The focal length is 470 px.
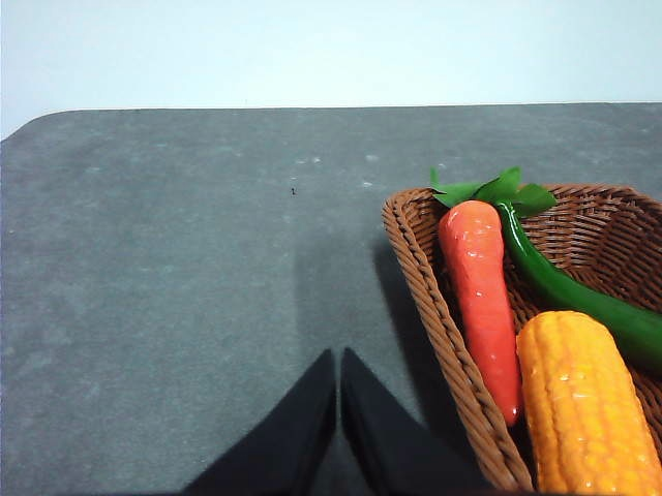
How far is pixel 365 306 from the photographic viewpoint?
0.330 m

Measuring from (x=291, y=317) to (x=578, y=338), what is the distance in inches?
6.92

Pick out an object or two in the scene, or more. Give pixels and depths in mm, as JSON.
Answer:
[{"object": "basket", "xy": [434, 310], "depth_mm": 227}, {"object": "green pepper", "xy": [580, 295], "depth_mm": 288}, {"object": "orange-red carrot toy", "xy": [482, 290], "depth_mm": 273}, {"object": "yellow corn cob", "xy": [584, 403], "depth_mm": 190}]

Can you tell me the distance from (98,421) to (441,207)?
24.8 centimetres

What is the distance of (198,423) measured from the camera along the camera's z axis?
24.6 centimetres

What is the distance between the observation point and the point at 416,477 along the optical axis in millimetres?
70

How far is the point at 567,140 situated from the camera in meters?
0.633

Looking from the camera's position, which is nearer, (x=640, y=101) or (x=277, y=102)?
(x=277, y=102)

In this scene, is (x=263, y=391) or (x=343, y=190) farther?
(x=343, y=190)

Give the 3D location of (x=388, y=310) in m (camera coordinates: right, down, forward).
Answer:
(0.031, 0.044, 0.327)

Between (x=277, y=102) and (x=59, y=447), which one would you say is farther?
(x=277, y=102)

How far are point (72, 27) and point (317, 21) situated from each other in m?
0.323

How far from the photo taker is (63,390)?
0.860 ft

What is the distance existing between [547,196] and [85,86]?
638 mm

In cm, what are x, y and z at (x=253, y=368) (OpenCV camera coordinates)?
(-5.4, 7.2, 28.0)

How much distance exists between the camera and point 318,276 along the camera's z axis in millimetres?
360

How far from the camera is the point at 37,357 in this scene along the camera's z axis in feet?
0.926

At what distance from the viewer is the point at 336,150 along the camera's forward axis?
583 millimetres
